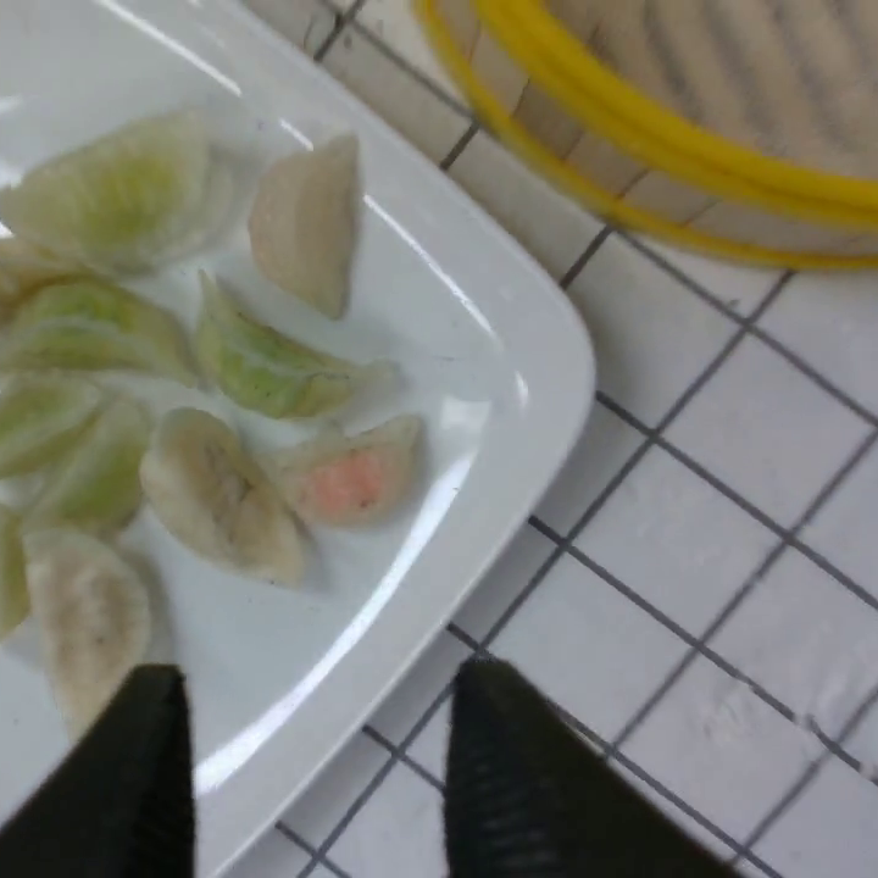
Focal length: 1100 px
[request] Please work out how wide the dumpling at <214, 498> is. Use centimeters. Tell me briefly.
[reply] The dumpling at <214, 498>: about 3.4 centimeters.
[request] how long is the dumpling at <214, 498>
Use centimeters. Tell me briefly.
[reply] Best guess, 5.7 centimeters.
